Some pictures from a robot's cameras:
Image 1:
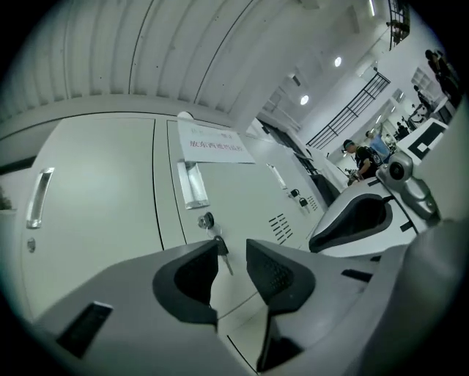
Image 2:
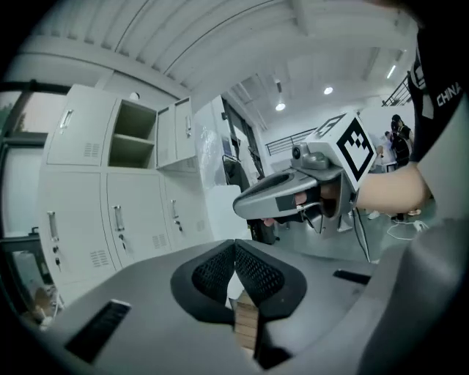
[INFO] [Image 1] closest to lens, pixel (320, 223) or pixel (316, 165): pixel (320, 223)
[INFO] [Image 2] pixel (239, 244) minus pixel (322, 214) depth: -2.4 centimeters
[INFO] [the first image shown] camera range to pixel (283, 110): 421.9 centimeters
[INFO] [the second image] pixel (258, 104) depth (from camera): 444.8 centimeters
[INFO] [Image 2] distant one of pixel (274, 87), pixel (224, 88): pixel (274, 87)
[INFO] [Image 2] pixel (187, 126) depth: 53.0 centimeters
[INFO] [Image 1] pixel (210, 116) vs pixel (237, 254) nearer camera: pixel (237, 254)
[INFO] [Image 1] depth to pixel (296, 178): 46.5 centimeters
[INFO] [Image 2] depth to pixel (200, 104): 146.5 centimeters
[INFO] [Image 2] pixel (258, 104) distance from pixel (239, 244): 592.0 centimeters
